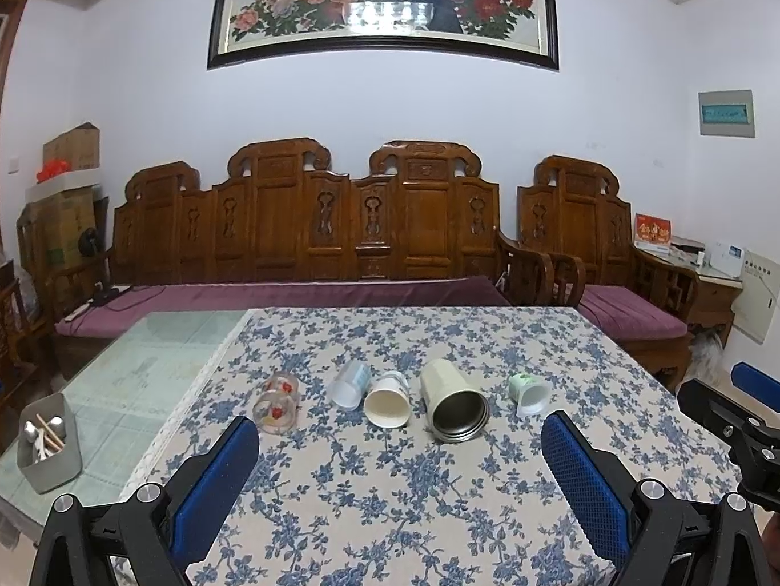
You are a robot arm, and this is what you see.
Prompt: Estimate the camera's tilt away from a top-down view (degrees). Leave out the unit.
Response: 70

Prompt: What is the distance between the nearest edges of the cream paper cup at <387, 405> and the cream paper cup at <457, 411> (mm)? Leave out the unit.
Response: 22

